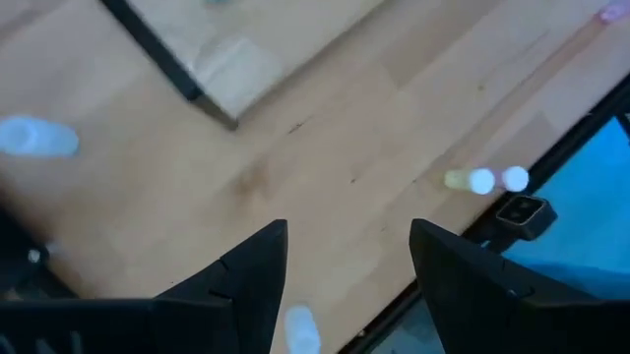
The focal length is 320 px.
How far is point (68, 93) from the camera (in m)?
0.32
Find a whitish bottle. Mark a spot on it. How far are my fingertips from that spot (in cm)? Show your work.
Where the fingertips would meet: at (347, 235), depth ~ 11.0 cm
Whitish bottle: at (299, 329), depth ~ 32.1 cm
Forward = object depth - fingertip depth = 32.1 - 11.0 = 21.1 cm
Right of the fingertips ~ -2.9 cm
Down from the fingertips ~ 13.3 cm
Distance = sqrt(forward**2 + right**2 + down**2) = sqrt(21.1**2 + (-2.9)**2 + 13.3**2) = 25.1 cm
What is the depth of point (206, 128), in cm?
34.0
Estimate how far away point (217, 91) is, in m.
0.30
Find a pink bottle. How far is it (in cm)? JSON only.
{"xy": [514, 178], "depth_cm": 34.1}
